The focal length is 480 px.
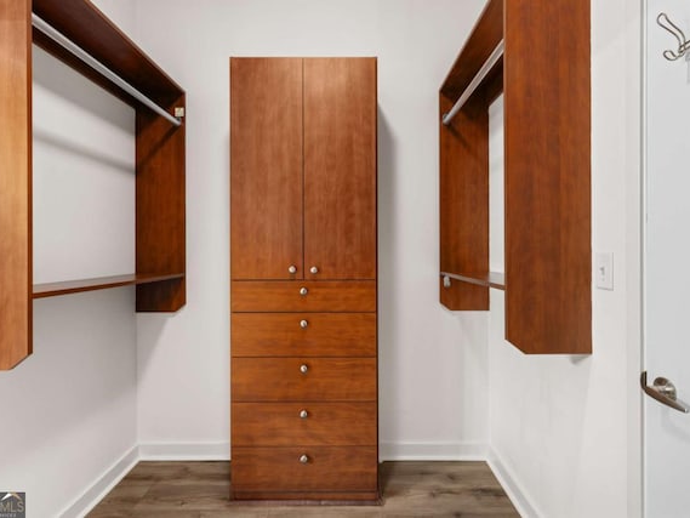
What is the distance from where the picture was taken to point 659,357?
1.19 metres

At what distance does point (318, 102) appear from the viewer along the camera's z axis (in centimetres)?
214

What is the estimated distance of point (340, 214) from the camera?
2160 millimetres

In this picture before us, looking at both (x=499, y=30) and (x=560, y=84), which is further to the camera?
(x=499, y=30)

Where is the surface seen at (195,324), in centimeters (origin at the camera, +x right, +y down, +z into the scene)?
(-81, 35, 259)

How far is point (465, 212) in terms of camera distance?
8.19 ft

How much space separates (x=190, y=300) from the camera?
259 centimetres

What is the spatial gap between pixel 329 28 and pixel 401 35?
0.39 meters

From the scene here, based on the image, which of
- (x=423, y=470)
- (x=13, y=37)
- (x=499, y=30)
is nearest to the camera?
(x=13, y=37)

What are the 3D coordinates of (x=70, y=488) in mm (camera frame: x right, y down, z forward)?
(-1126, 940, 1952)

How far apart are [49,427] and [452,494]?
1735 millimetres

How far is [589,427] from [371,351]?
0.93 m

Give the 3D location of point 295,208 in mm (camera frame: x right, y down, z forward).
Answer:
(-224, -228, 2150)

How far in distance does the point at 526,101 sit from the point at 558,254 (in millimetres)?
465

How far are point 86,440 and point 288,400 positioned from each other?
886 millimetres

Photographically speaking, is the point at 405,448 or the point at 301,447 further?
the point at 405,448

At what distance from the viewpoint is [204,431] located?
260cm

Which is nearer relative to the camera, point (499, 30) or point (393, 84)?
point (499, 30)

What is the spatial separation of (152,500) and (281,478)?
23.5 inches

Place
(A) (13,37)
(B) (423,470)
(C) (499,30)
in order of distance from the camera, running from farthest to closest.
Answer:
(B) (423,470) → (C) (499,30) → (A) (13,37)

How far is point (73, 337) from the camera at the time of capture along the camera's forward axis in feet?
6.43

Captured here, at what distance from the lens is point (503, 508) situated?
2.10 meters

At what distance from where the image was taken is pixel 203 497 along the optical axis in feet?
7.18
